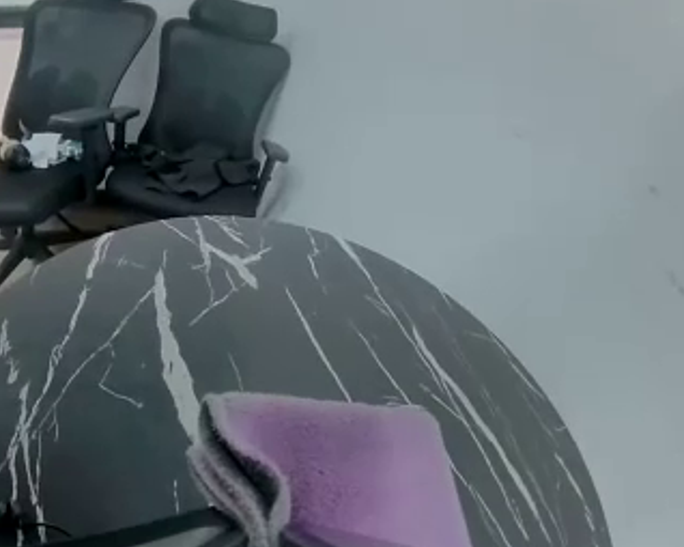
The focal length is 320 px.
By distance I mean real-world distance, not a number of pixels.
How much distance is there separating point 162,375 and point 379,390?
206mm

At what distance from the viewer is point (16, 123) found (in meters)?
0.852

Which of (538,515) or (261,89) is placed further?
(261,89)

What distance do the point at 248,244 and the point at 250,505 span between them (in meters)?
0.358

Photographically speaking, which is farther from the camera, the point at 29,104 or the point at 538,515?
the point at 29,104

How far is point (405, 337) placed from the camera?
414 mm

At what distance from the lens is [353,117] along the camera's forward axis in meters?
1.046

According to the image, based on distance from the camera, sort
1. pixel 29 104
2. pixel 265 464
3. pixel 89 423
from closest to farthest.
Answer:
pixel 265 464 < pixel 89 423 < pixel 29 104

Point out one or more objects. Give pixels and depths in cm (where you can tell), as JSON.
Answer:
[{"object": "table", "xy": [108, 328], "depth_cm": 21.6}, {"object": "cloth", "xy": [362, 468]}]

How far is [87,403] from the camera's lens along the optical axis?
0.160 meters

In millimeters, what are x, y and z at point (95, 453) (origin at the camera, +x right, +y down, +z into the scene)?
(-148, 103, 139)

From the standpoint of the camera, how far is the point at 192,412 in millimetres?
197

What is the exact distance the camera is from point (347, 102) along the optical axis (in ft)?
3.526

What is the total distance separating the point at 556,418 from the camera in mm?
478

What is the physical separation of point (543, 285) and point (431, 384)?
351 millimetres

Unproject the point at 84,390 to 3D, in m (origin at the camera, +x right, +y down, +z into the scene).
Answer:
(-0.173, 0.071, 0.166)

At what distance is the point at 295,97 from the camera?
4.295 ft

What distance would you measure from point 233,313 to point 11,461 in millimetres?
221
